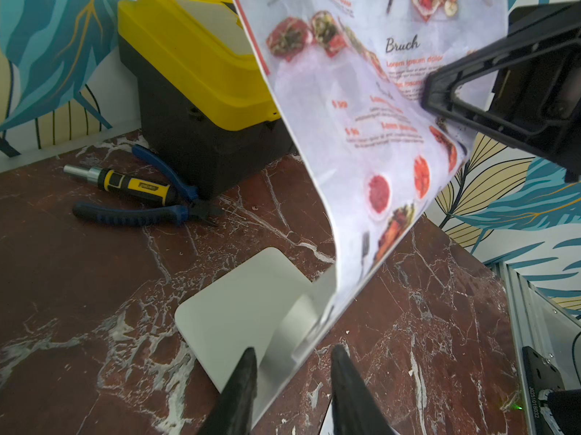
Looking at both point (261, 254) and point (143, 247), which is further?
point (261, 254)

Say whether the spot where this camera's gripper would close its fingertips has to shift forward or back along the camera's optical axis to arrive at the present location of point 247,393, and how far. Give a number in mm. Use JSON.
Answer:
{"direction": "back", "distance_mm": 21}

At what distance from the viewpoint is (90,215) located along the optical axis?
263 mm

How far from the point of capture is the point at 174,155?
323mm

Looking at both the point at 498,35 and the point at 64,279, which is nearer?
the point at 498,35

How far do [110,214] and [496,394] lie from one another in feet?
1.890

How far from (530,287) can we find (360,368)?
570mm

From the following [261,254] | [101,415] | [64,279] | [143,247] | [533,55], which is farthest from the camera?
[261,254]

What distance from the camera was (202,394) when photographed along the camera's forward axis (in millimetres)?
227

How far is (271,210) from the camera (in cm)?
38.9

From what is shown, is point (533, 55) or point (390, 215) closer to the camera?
point (390, 215)

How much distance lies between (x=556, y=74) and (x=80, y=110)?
18.43 inches

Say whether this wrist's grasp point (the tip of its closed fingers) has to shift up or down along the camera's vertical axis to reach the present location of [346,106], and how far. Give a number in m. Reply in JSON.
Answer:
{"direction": "up", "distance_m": 0.091}

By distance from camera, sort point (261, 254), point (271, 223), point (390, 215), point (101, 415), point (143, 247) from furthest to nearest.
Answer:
1. point (271, 223)
2. point (261, 254)
3. point (143, 247)
4. point (101, 415)
5. point (390, 215)

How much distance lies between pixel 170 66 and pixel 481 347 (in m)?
0.581

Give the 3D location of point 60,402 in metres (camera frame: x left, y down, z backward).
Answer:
(0.177, 0.134, -0.190)

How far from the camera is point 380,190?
0.093 m

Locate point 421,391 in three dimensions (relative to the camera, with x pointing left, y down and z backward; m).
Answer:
(-0.171, 0.213, -0.317)

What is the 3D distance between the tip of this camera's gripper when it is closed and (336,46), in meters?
0.118

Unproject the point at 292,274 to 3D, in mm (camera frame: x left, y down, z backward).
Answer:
(-3, 72, -331)

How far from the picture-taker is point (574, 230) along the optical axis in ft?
1.638

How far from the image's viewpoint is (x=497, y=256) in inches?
23.80

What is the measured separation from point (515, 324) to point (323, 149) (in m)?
0.630

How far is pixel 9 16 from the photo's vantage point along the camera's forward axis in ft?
0.752

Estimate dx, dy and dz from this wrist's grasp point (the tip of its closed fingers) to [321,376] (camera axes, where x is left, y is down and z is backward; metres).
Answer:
(-0.035, 0.119, -0.182)

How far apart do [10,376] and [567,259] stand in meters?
0.896

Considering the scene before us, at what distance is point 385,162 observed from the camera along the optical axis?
9.7cm
